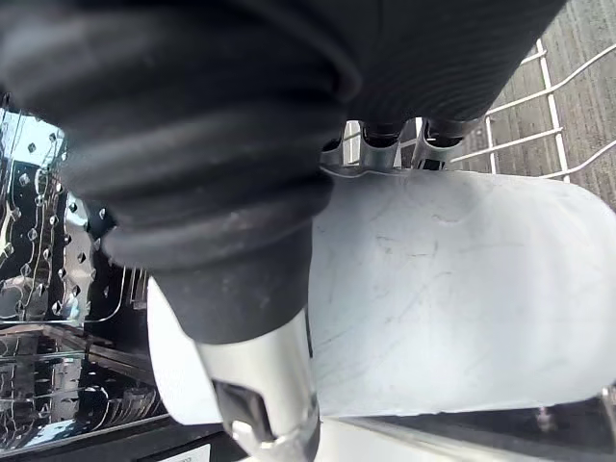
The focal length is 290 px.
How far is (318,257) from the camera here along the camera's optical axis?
0.082 metres

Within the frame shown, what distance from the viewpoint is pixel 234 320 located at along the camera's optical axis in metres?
0.060

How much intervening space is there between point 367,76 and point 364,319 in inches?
2.42

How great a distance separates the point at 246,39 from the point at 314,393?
0.243 feet

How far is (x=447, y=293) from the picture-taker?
0.085 m

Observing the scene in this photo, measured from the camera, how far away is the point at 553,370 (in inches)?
3.39

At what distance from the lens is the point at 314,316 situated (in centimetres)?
8.4

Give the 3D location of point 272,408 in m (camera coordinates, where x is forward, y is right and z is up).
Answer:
(0.064, -0.006, -0.037)

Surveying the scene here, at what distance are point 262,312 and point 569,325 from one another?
0.091m

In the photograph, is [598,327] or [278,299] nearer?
[278,299]

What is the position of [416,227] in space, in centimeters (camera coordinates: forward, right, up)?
(8.5, 3.3, 0.4)

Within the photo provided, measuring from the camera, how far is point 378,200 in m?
0.087

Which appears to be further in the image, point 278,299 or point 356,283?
point 356,283

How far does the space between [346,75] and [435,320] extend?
6.9 centimetres

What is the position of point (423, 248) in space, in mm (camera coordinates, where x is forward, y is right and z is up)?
(85, 35, -2)

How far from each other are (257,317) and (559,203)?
0.332ft

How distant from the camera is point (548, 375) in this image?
0.283ft

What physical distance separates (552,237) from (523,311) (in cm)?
2.4

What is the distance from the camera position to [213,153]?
46 mm

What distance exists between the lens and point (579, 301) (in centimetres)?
8.6
